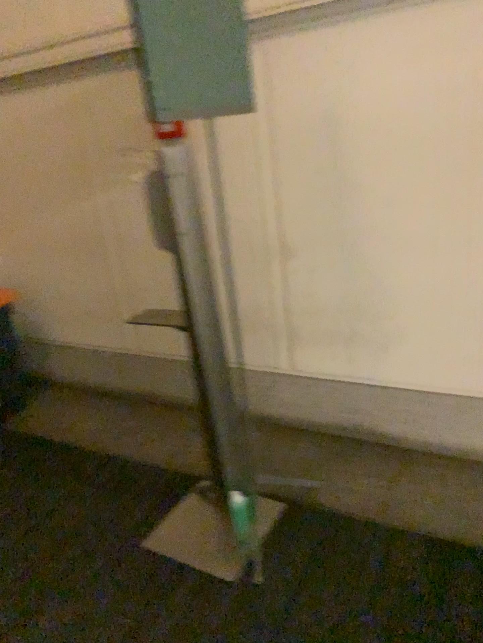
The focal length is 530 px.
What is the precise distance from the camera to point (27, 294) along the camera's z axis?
128 inches

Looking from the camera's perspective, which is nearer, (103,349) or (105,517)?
(105,517)

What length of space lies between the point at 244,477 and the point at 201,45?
1.32 metres

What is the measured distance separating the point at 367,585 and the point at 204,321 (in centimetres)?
97

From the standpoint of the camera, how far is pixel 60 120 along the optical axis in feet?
8.56

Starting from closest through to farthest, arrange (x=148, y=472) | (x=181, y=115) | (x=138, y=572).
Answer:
(x=181, y=115)
(x=138, y=572)
(x=148, y=472)

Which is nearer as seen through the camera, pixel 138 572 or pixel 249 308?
pixel 138 572

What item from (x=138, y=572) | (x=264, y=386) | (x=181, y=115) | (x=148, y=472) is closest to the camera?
(x=181, y=115)

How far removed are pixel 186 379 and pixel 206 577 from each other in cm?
122

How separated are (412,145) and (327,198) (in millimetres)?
371

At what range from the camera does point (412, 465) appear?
216cm

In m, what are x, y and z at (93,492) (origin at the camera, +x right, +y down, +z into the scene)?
(-0.62, 0.75, 2.24)

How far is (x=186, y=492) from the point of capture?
2168 mm

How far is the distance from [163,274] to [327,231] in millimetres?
898

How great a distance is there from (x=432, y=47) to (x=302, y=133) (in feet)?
1.73

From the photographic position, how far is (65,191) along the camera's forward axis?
2.77 m

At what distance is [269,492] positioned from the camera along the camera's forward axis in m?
2.01

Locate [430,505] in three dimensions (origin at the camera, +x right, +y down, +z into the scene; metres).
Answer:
(0.69, 0.70, 1.93)

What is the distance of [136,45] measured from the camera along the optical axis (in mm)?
2221

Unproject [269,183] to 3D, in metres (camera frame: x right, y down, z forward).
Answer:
(0.12, -0.54, 2.17)

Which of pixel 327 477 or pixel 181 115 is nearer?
pixel 181 115

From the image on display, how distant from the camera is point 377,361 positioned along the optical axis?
222 cm

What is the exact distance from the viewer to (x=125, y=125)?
2430 mm
